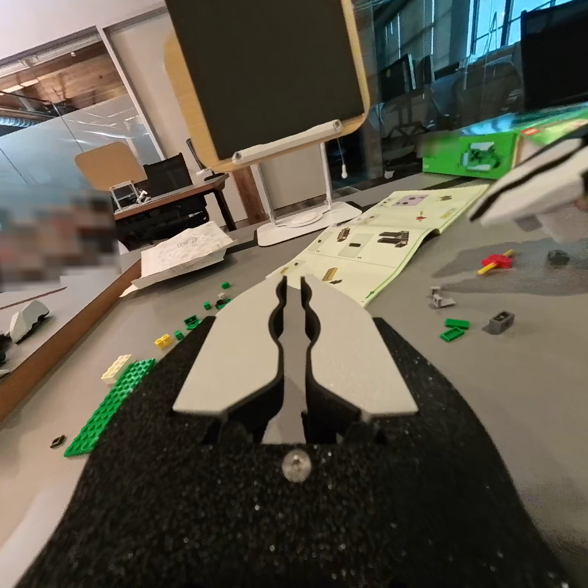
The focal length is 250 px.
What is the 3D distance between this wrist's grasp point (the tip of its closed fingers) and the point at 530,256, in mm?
269

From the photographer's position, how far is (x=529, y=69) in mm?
962

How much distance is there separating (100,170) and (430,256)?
2.04 m

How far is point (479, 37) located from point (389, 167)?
3.48 m

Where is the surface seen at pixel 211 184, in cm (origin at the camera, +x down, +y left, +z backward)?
(-70.4, 53.4, -159.1)

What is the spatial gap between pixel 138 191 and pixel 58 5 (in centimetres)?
273.0

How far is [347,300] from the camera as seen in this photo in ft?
0.35

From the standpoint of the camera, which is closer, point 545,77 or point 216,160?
point 216,160

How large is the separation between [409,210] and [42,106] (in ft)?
15.53

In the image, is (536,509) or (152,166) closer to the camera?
(536,509)

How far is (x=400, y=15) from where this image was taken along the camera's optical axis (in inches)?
162.17

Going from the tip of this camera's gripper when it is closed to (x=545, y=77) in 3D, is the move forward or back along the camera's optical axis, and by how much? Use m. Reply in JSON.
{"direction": "forward", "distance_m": 0.826}

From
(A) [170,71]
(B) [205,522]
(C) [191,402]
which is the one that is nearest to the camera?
(B) [205,522]

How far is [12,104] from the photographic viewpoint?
3.02 metres

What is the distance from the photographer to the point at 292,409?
0.602ft

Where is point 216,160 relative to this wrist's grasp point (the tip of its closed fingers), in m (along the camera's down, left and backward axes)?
(-0.245, 0.148, -0.327)

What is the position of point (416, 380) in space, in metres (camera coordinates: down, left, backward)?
(0.025, -0.036, -0.072)

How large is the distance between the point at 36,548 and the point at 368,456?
23.6 cm

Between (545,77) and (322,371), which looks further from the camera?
(545,77)

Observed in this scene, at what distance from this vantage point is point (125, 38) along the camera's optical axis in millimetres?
2803

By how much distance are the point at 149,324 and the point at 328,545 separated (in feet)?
1.25

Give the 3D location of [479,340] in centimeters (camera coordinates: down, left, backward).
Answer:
(3.5, -14.3, -19.0)

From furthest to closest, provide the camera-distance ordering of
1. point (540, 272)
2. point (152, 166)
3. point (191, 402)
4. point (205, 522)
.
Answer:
point (152, 166), point (540, 272), point (191, 402), point (205, 522)

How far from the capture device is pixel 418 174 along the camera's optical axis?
25.83 inches

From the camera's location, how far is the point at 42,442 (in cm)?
22.3

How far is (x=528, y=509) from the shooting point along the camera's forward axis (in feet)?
0.36

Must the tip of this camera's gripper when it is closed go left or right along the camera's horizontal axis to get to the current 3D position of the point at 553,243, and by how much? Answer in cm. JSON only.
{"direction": "right", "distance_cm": 27.6}
